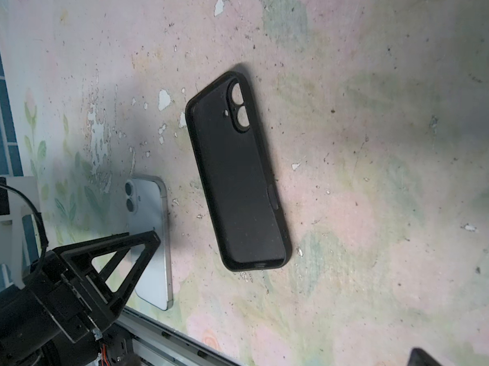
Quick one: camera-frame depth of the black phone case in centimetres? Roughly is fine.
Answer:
24
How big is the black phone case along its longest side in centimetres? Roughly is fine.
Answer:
16
